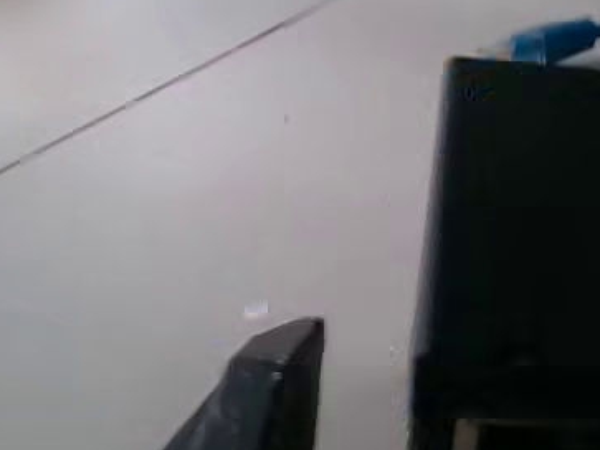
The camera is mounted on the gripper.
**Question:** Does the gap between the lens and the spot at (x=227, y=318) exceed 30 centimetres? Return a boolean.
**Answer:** false

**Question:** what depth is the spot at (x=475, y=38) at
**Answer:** ~22.1 centimetres

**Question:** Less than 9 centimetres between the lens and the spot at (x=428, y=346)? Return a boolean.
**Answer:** true

